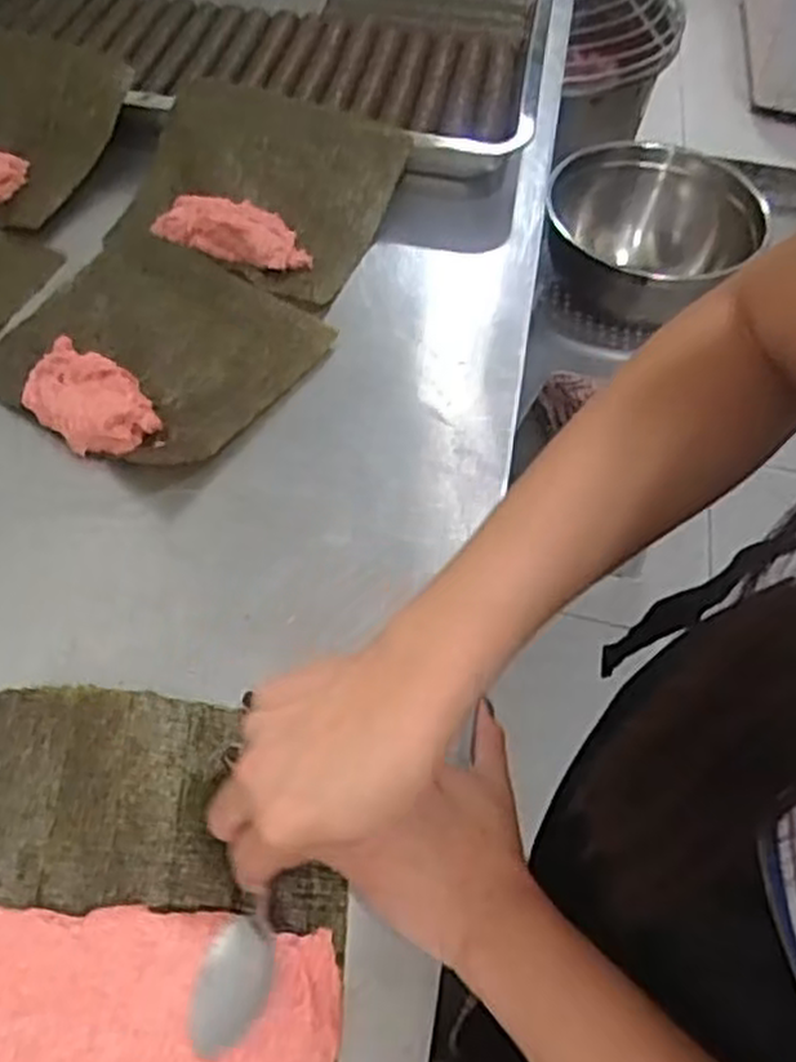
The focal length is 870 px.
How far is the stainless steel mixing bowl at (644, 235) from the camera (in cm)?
116.6
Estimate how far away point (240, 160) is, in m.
0.681
